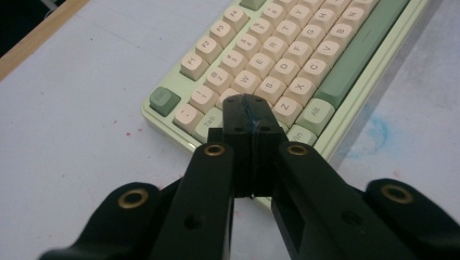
Input: The Ctrl key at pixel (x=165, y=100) is the destination. Which way should the keyboard at pixel (x=301, y=52) be pushed: left or right?
A: left
B: right
Output: A: left
Input: In the image, is the keyboard at pixel (x=301, y=52) up or down from the Ctrl key?
A: down
B: up
Output: B: up
Input: Would the Ctrl key be narrow enough to fit between fingers spread 3 centimeters apart?
A: No
B: Yes
Output: B: Yes
